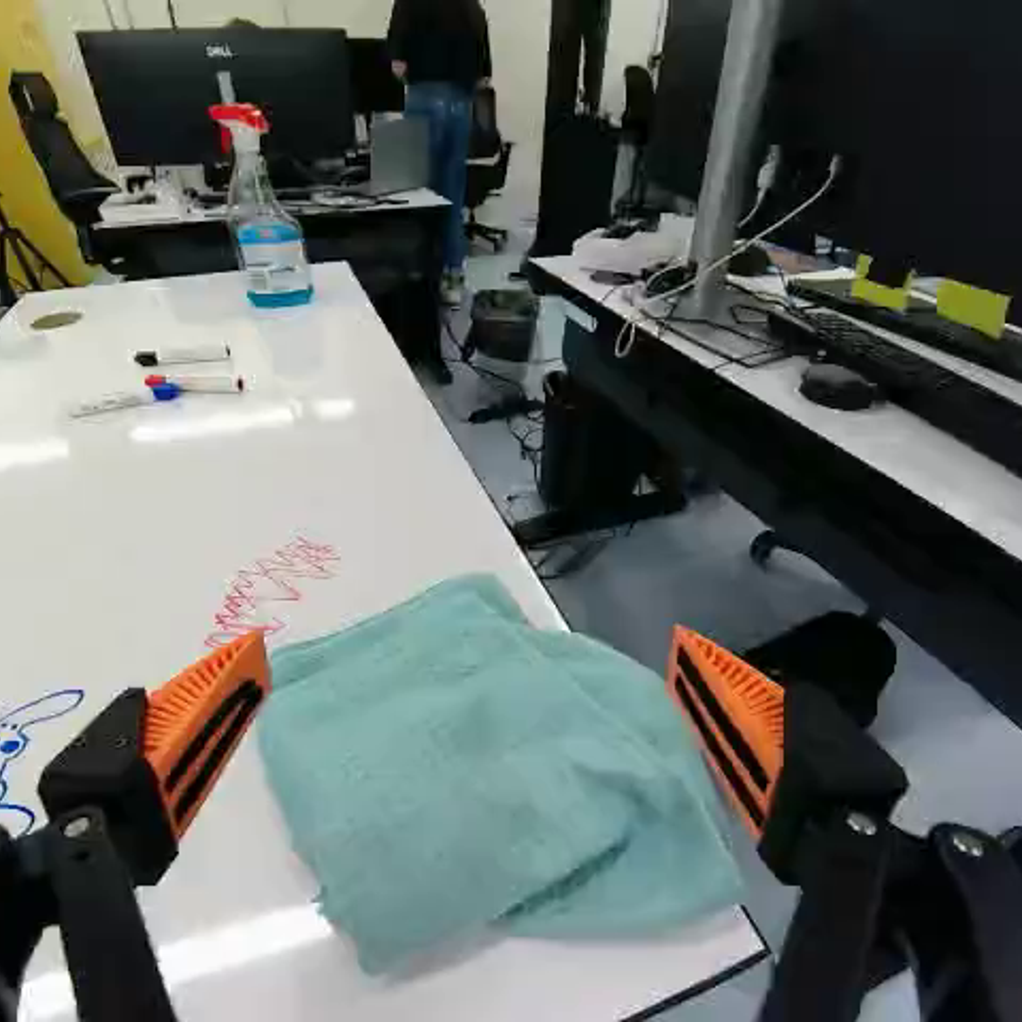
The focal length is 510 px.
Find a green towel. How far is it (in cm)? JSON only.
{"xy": [486, 769], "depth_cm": 25.0}
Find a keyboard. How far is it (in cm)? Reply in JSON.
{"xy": [965, 397], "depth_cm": 55.9}
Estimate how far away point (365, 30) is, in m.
4.187
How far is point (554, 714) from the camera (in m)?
0.267
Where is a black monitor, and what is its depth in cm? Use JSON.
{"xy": [169, 103], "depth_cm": 153.8}
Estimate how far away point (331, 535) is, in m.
0.426
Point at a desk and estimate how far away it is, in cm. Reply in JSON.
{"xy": [614, 305], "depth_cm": 85.7}
